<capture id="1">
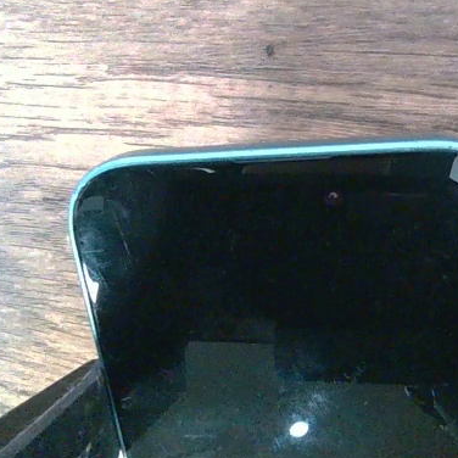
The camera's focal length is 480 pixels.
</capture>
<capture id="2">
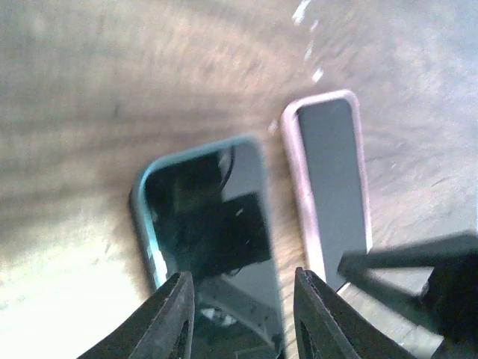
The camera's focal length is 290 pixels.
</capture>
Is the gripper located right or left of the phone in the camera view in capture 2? left
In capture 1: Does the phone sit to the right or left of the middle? right
